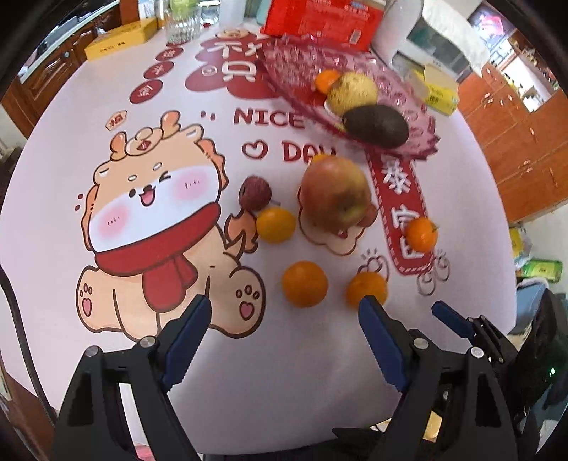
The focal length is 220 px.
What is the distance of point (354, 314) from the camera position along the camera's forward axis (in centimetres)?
20.9

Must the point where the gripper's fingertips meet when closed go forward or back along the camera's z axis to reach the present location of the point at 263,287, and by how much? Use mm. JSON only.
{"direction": "forward", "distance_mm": 67}

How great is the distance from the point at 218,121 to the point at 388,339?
0.906 feet

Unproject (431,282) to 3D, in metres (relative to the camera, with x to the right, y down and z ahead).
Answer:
(0.202, 0.057, 0.243)

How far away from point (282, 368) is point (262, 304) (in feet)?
0.214

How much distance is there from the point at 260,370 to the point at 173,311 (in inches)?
3.78

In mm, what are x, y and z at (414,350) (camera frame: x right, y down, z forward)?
(52, 43, 66)

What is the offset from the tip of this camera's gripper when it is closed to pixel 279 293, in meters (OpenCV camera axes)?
(-0.003, 0.014, 0.068)

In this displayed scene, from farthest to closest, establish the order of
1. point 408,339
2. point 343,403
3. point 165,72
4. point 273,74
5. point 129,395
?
point 165,72 > point 273,74 > point 343,403 > point 129,395 > point 408,339

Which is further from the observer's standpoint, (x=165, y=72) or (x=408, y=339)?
(x=165, y=72)

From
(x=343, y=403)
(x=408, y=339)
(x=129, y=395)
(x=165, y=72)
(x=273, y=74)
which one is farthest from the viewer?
(x=165, y=72)

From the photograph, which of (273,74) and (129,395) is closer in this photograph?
(129,395)

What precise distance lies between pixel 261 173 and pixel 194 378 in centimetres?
21.8

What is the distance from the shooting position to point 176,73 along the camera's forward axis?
0.810 feet

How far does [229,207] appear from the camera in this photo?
21.0 centimetres

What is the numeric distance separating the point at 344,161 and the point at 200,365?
0.224 m

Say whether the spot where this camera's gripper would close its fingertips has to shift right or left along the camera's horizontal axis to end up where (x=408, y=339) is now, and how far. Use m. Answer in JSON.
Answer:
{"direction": "right", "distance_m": 0.053}

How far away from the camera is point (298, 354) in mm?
187

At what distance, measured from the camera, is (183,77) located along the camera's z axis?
0.809ft

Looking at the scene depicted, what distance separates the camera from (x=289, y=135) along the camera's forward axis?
0.250 meters

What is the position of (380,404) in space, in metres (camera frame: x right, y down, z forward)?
(0.117, 0.195, 0.186)

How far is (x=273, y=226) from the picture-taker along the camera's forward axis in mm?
187

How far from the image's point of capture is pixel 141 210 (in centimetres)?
18.8

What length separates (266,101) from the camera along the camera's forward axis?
10.21 inches

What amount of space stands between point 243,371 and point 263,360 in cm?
2.1

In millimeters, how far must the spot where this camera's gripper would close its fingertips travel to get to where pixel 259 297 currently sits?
69

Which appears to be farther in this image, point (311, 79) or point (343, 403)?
point (311, 79)
